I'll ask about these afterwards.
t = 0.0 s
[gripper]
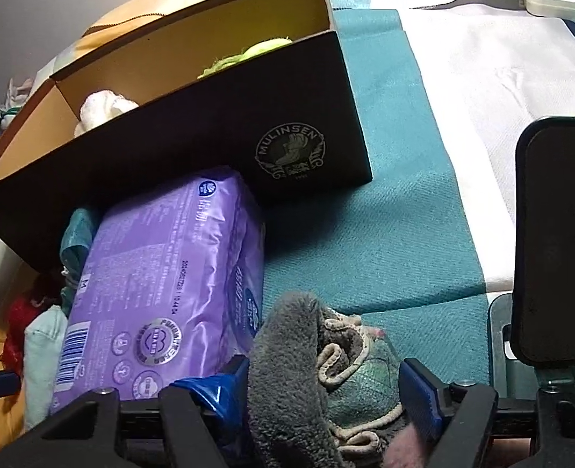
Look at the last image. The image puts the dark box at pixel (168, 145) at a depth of 226mm.
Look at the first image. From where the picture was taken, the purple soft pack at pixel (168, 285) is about 178mm away.
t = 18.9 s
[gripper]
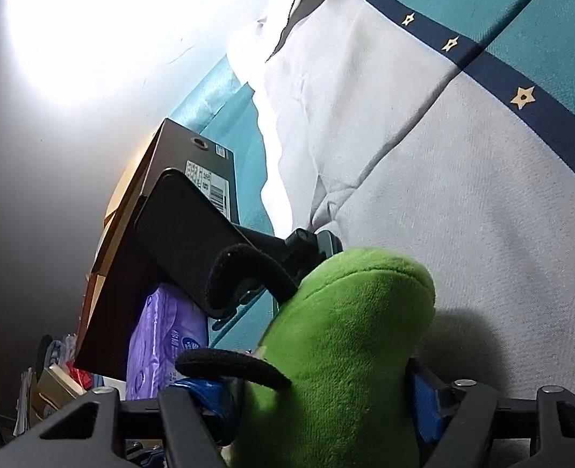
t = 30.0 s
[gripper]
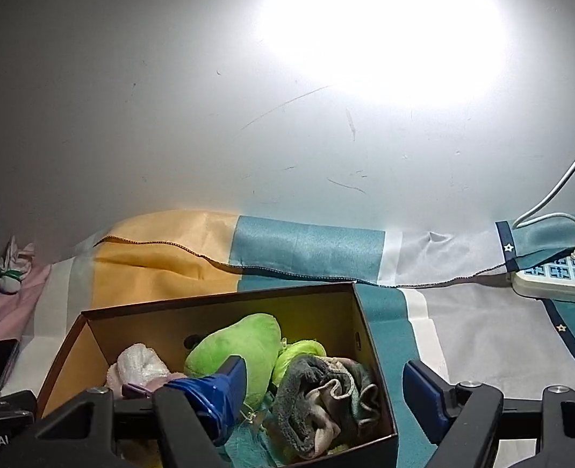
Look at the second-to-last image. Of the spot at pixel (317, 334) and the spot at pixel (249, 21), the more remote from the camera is the spot at pixel (249, 21).
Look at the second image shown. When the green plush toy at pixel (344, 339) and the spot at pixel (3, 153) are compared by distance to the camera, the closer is the green plush toy at pixel (344, 339).
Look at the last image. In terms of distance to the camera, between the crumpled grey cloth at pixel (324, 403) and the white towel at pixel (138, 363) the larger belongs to the white towel.
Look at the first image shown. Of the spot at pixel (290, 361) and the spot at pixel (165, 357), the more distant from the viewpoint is the spot at pixel (165, 357).
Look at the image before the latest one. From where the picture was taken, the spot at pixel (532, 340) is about 127mm away.
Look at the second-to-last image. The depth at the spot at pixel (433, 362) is 163mm.
